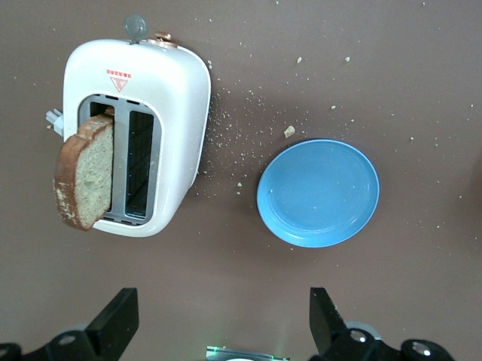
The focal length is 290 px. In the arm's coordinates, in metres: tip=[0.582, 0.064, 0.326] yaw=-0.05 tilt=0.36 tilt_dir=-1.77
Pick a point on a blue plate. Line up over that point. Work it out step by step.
Blue plate: at (318, 189)
Spot straight below the gripper: (248, 133)
Error right in the image ≈ 0.119 m
Error up in the image ≈ -0.096 m
Image right, in the arm's axes = (cos(yaw), sin(yaw)) = (cos(-0.05), sin(-0.05)) = (0.999, -0.050)
Image up, in the arm's axes = (-sin(yaw), cos(yaw)) = (0.050, 0.999)
Move = error right · image right + error up · image up = 0.119 · (0.999, -0.050) + (-0.096) · (0.050, 0.999) = (0.114, -0.102) m
Target = tip + move = (0.582, 0.064) + (0.114, -0.102) = (0.696, -0.038) m
Length of the move = √(0.114² + (-0.102)²) = 0.153 m
Lined up before moving (within 0.02 m)? 0.153 ≥ 0.02, so no
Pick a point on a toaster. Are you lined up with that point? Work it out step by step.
Toaster: at (154, 82)
Spot straight below the gripper: (248, 133)
Error right in the image ≈ -0.084 m
Error up in the image ≈ 0.096 m
Image right, in the arm's axes = (cos(yaw), sin(yaw)) = (cos(-0.05), sin(-0.05)) = (0.999, -0.050)
Image up, in the arm's axes = (-sin(yaw), cos(yaw)) = (0.050, 0.999)
Move = error right · image right + error up · image up = -0.084 · (0.999, -0.050) + 0.096 · (0.050, 0.999) = (-0.079, 0.100) m
Target = tip + move = (0.582, 0.064) + (-0.079, 0.100) = (0.503, 0.164) m
Length of the move = √((-0.079)² + 0.100²) = 0.127 m
Lined up (within 0.02 m)? 0.127 ≥ 0.02, so no
